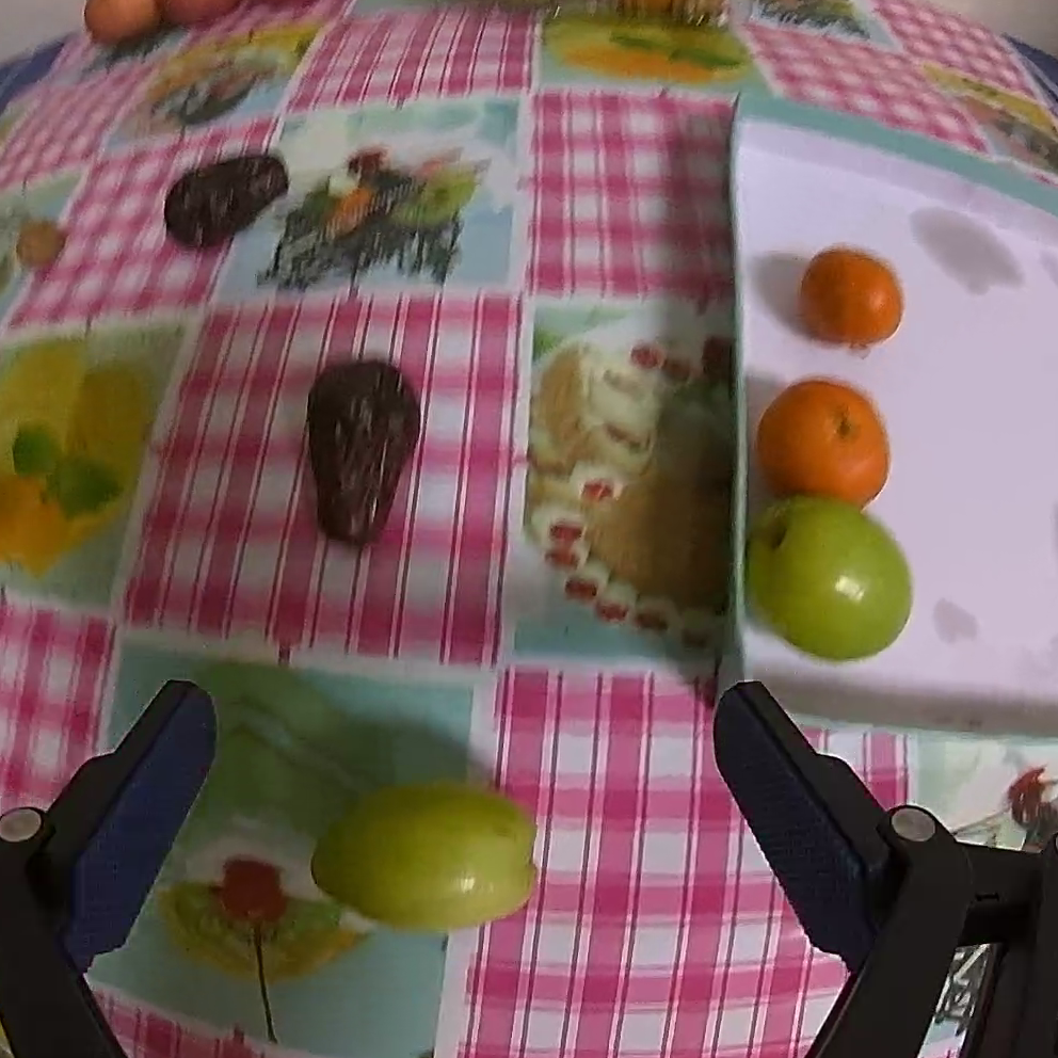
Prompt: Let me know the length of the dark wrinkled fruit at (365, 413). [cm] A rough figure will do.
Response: around 5 centimetres

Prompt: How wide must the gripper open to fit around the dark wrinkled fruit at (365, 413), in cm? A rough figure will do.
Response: around 3 centimetres

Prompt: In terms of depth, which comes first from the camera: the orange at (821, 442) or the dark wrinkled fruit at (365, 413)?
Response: the orange

